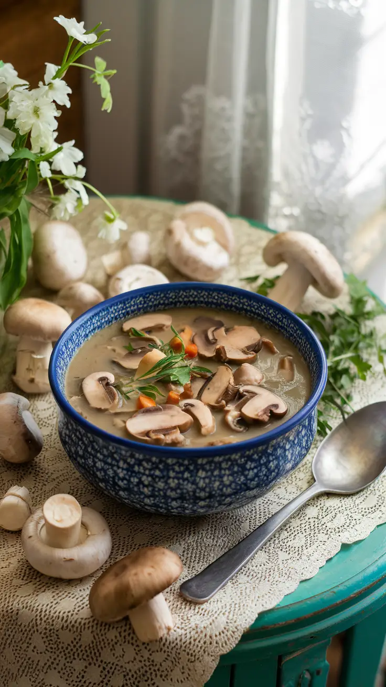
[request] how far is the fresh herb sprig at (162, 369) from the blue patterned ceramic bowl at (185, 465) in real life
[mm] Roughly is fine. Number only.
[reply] 97
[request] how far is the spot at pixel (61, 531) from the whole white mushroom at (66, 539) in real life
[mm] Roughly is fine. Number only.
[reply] 7
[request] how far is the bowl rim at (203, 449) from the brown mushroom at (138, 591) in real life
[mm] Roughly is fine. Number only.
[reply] 82
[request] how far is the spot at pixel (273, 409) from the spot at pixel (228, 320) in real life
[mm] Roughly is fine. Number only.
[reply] 120
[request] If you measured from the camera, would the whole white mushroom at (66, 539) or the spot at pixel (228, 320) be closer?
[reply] whole white mushroom at (66, 539)
